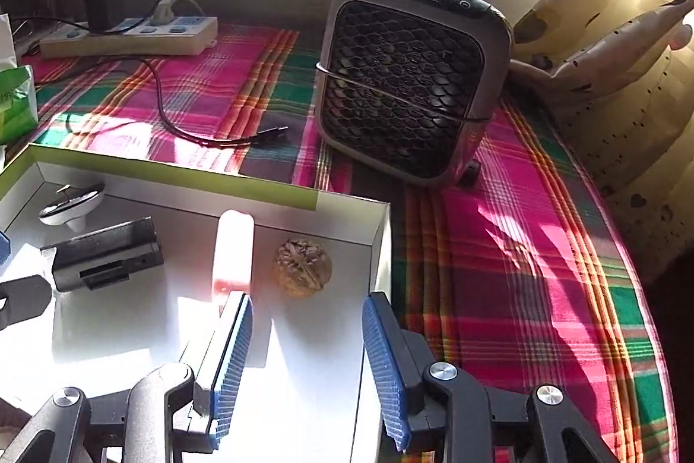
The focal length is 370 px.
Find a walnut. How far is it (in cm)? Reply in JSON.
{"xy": [303, 267], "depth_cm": 16.9}
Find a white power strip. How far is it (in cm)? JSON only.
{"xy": [132, 38], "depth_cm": 36.6}
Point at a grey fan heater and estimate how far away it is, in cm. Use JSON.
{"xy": [410, 74], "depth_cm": 19.7}
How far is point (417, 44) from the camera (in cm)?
18.5
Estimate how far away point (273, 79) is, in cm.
34.9
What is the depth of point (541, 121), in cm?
36.7
